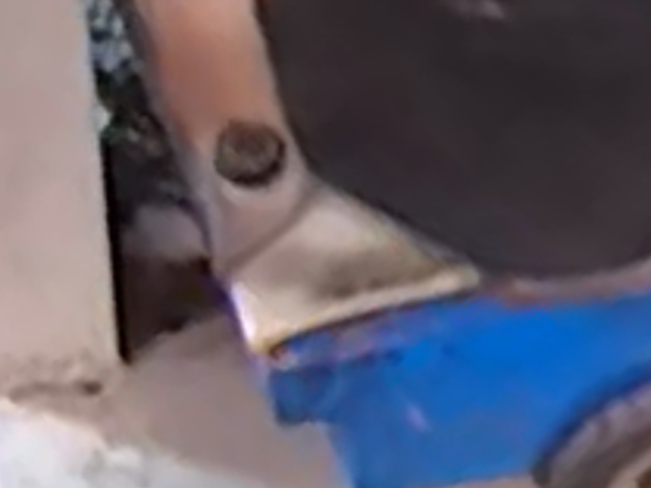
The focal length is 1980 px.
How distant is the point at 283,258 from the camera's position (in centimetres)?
71.0

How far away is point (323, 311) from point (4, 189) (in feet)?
0.746

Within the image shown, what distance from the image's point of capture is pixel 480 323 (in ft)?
2.339

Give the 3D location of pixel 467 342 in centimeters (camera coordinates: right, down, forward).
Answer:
(5.1, 3.5, 72.1)

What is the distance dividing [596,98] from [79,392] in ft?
0.976

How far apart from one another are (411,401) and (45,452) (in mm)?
227

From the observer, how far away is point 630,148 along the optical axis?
0.722 m

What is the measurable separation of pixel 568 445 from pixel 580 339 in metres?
0.040

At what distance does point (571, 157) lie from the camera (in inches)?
28.41

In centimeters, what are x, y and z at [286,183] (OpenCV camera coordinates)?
(-1.4, -2.2, 72.0)

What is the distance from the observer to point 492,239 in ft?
2.282

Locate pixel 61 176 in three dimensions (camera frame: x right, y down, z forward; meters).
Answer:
(-0.115, -0.029, 0.855)

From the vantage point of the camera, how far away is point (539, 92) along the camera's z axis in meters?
0.751

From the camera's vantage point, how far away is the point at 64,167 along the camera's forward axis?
33.58 inches

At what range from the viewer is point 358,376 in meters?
0.710

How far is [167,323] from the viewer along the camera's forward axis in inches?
37.31

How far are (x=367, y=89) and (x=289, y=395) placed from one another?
11.9 cm
